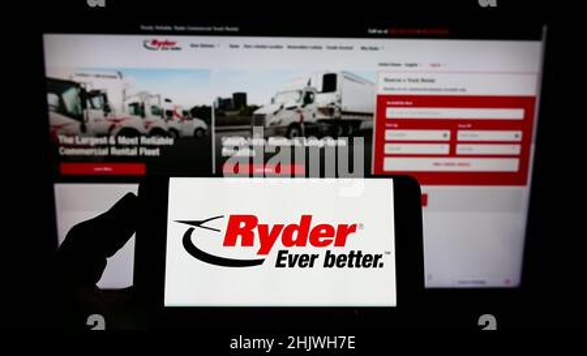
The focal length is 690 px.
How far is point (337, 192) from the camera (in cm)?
36.6
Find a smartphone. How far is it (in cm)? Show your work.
Location: (278, 244)
Opposite edges: (137, 247), (421, 241)
Apparent size = √((421 - 137)² + (247 - 241)²) = 284 px
Physical size ≈ 14.7 cm
Depth = focal length · physical size / apparent size = 690 · 14.7 / 284 = 35.7 cm
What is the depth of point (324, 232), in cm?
35.6
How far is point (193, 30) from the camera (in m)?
0.53
